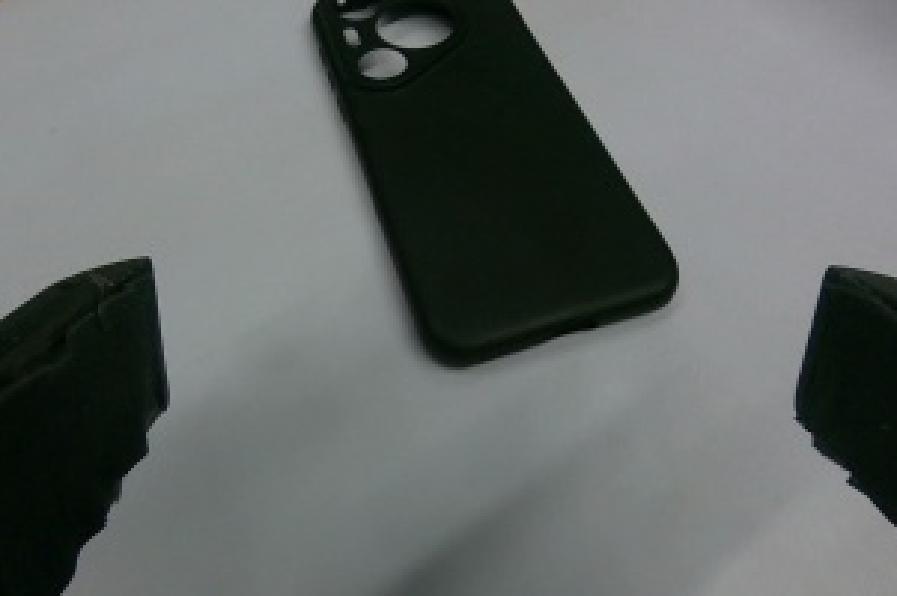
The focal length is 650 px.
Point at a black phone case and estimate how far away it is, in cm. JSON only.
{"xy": [528, 245], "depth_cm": 18.8}
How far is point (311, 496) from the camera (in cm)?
16.0
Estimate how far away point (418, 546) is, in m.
0.153
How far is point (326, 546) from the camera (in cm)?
15.3
